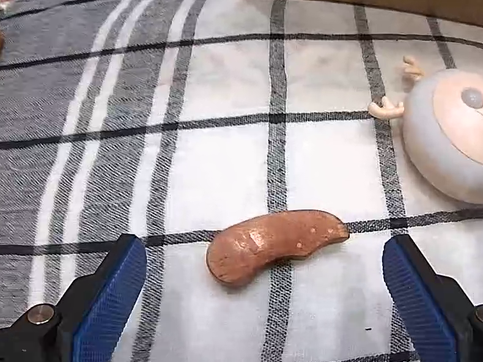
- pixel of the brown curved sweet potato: (272, 253)
